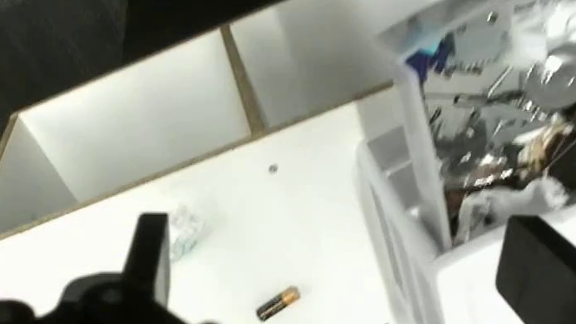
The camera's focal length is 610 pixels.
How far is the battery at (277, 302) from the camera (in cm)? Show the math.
Physical size ≈ 4.8 cm
Edges: (257, 316), (298, 289)
Apparent size = sqrt((298 - 257)^2 + (316 - 289)^2) = 49 px
Depth = focal length * physical size / apparent size = 610 * 4.8 / 49 = 59.8 cm
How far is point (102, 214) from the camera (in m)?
0.537
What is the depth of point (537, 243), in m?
0.143
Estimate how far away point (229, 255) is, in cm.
56.7
